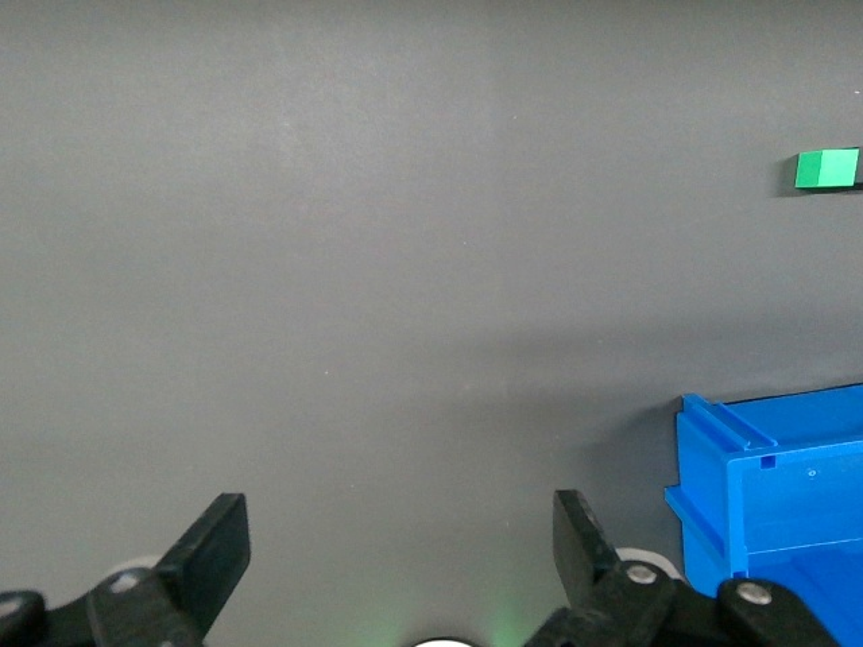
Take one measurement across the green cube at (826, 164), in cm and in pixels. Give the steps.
Physical size ≈ 4.0 cm
Opposite edges: (826, 148), (826, 189)
Size in pixels = 189 - 148 = 41 px
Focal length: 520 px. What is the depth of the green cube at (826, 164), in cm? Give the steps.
Depth = focal length * physical size / size in pixels = 520 * 4.0 / 41 = 50.7 cm
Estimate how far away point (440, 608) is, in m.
0.659
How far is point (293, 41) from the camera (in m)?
0.515
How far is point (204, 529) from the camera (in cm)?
12.8
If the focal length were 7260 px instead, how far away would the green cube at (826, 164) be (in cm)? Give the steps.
Depth = focal length * physical size / size in pixels = 7260 * 4.0 / 41 = 708.3 cm
